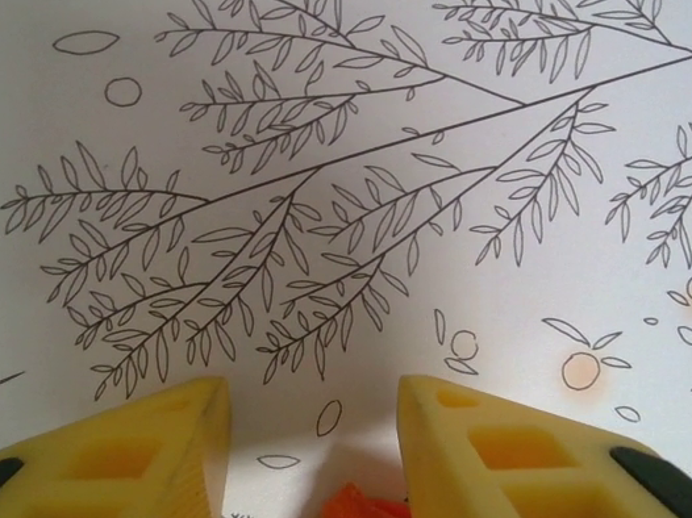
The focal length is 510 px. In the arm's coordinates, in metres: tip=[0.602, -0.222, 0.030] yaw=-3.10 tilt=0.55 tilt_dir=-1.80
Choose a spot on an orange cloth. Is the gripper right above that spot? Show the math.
Orange cloth: at (349, 506)
Spot straight below the gripper: (312, 392)
Gap right in the picture ≈ 0.006 m
Gap up in the picture ≈ -0.021 m
Picture right, in the arm's axes = (cos(yaw), sin(yaw)) = (cos(-3.10), sin(-3.10)) = (-0.999, -0.042)
Picture up, in the arm's axes = (-sin(yaw), cos(yaw)) = (0.042, -0.999)
Move = gap right * picture right + gap up * picture up = 0.006 * (-0.999, -0.042) + (-0.021) * (0.042, -0.999) = (-0.007, 0.021) m
New position = tip + move = (0.602, -0.222) + (-0.007, 0.021) = (0.595, -0.201) m
Distance to move = sqrt((-0.007)^2 + 0.021^2) = 0.022 m
Lined up (within 0.02 m)? 0.022 >= 0.02, so no
